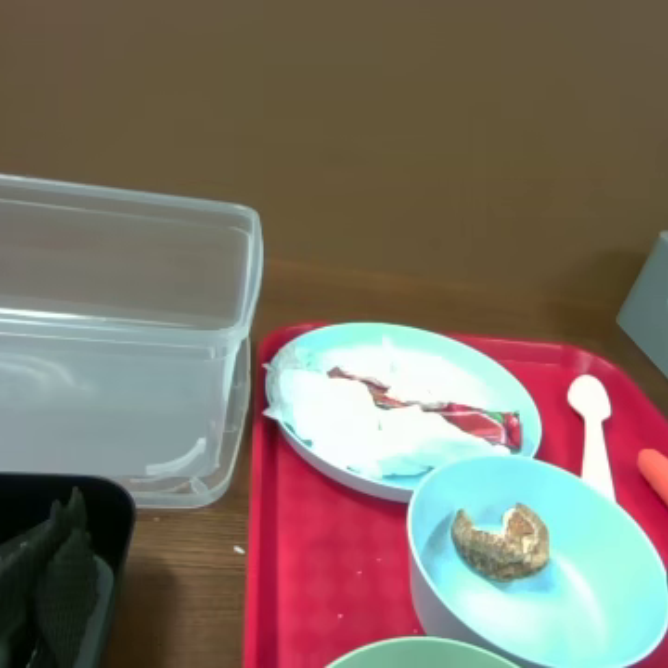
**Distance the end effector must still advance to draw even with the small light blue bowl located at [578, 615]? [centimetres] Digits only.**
13.4

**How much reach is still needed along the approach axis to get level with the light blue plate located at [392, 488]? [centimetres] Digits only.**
18.8

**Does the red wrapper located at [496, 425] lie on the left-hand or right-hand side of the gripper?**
right

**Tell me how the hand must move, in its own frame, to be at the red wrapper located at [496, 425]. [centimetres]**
right 7.7, then down 16.2, then forward 26.9

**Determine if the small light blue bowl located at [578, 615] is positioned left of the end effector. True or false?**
false

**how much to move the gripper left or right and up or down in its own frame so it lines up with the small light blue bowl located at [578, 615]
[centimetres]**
right 9.7, then down 18.2

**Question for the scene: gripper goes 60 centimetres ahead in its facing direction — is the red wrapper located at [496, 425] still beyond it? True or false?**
false

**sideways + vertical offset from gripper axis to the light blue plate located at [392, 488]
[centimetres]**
right 0.5, then down 14.8

